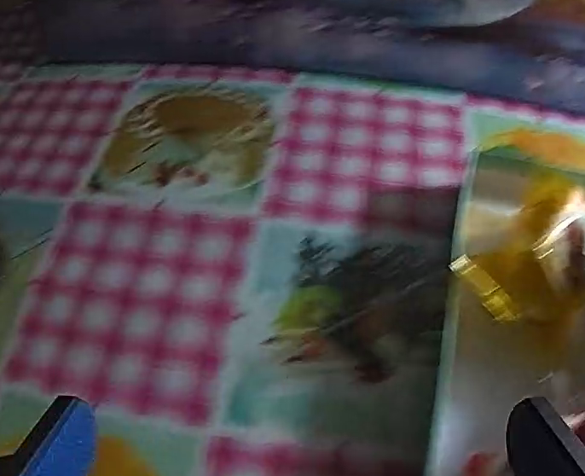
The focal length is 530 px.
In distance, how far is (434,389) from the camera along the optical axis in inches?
9.42

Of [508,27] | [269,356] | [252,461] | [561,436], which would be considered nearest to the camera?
[561,436]

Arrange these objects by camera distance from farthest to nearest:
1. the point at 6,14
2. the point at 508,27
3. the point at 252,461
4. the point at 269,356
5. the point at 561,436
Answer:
the point at 6,14 > the point at 508,27 > the point at 269,356 > the point at 252,461 > the point at 561,436

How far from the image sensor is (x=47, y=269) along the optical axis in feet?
0.942

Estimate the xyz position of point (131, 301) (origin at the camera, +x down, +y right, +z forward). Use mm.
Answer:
(34, -87, 274)

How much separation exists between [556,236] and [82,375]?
24.6 cm

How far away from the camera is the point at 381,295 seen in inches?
10.65

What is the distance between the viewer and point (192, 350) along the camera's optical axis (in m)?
0.256

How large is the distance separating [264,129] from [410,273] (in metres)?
0.141

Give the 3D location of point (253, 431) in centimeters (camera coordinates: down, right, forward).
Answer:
(8.9, -1.8, 23.1)

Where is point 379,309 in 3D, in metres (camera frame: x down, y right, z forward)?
(0.037, 0.045, 0.266)

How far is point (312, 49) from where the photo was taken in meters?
0.368

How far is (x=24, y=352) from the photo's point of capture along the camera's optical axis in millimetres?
256

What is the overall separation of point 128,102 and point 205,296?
181 millimetres

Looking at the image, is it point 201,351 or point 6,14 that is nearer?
point 201,351

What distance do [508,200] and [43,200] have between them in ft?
0.968

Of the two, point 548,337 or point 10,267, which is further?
point 10,267

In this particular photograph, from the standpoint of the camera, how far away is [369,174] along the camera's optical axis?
31.9 cm

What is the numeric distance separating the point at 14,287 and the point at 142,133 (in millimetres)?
137

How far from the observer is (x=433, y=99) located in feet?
1.183

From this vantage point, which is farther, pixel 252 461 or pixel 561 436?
pixel 252 461

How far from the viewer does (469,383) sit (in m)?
0.237

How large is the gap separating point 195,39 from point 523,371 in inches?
12.67
